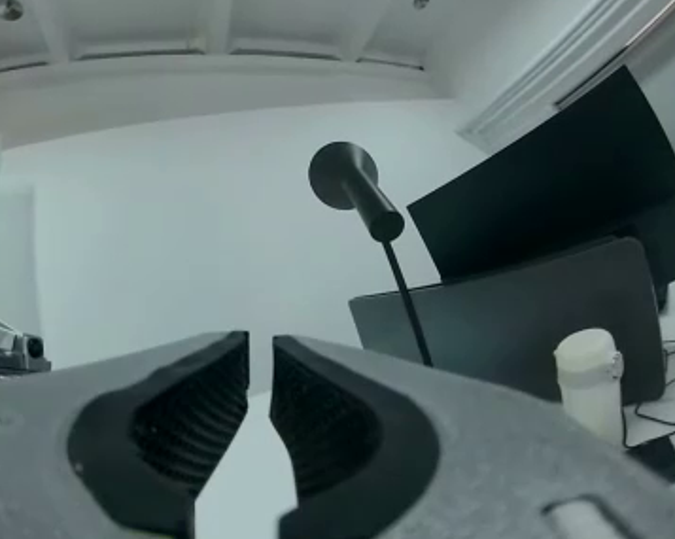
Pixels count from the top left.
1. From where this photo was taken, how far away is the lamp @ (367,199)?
1.3 feet
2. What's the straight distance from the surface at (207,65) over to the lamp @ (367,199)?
8.5 feet
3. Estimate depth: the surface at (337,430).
0.3 feet
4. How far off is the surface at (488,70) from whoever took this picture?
8.5 feet
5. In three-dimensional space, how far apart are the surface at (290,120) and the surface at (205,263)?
4.3 feet
